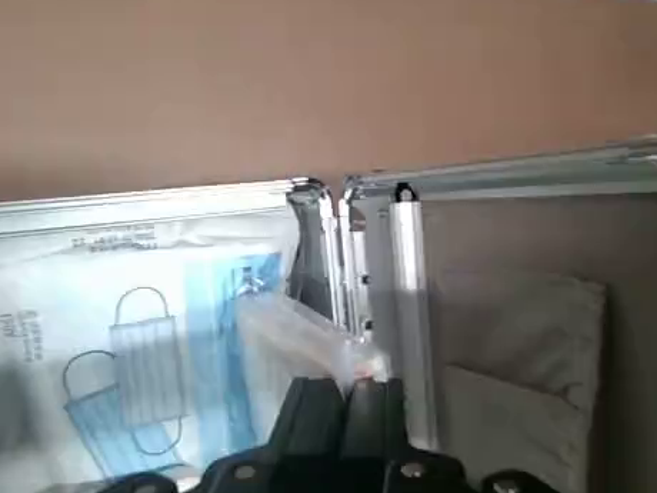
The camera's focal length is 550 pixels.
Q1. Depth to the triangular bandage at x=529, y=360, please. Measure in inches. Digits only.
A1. 7.7

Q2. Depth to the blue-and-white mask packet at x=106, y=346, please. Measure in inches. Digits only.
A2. 9.5

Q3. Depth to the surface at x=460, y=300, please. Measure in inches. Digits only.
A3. 9.2

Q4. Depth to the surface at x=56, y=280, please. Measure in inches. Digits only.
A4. 9.1

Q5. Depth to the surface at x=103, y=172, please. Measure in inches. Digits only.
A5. 12.9

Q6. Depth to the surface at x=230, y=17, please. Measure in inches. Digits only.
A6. 13.8

